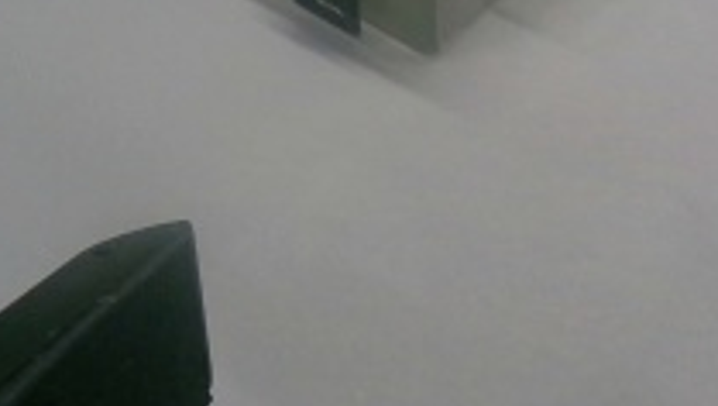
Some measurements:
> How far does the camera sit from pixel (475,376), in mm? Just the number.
187
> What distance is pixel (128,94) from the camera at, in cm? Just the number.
25.7
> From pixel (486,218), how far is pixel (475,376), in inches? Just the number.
1.9
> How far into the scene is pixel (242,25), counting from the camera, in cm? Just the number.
26.9
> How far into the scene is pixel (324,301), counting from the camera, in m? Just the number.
0.205
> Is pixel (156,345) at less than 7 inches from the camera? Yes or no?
Yes
